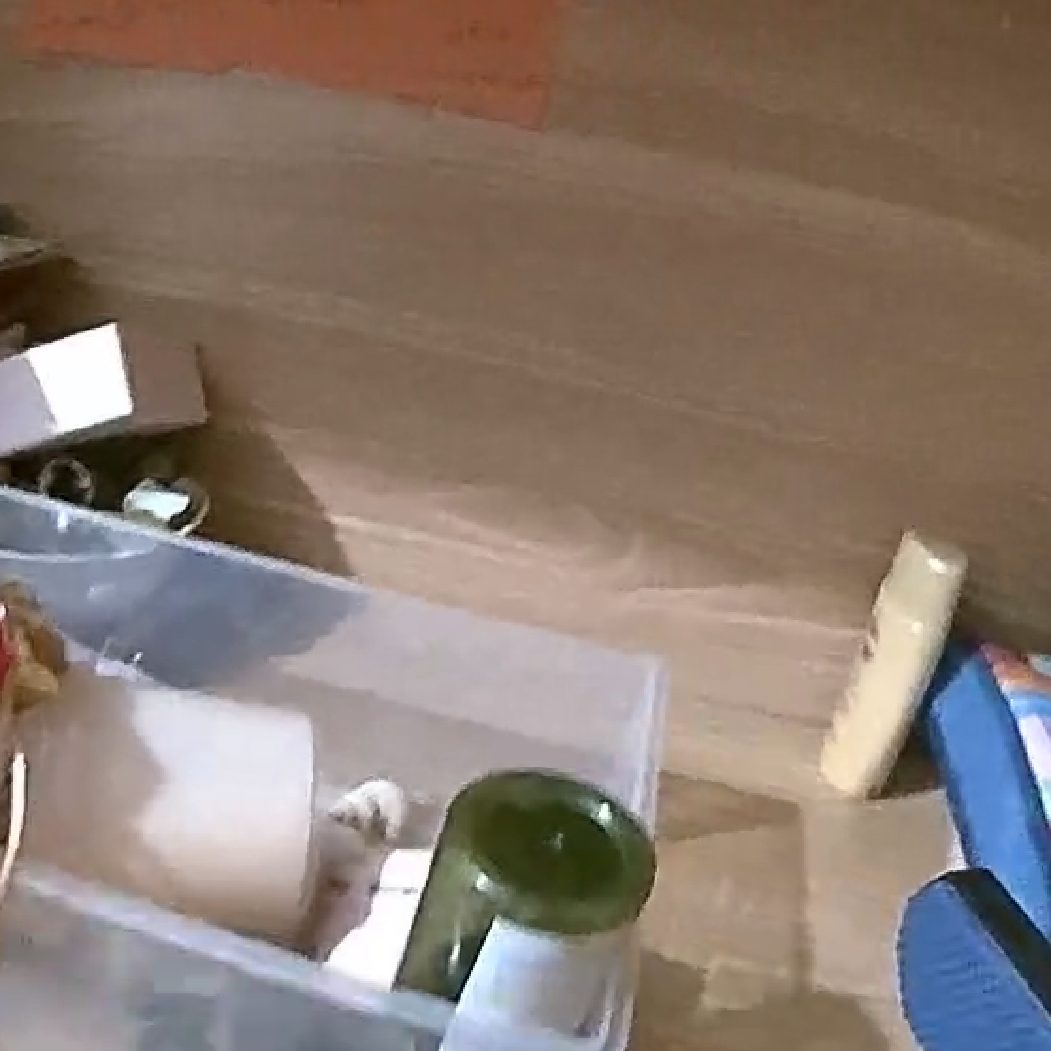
How wide must the gripper open to fit around the green jar (millimetres)?
Roughly 38 mm
The cream tube at (921, 584) is how far from the camera (millimetres)?
Roughly 379 mm
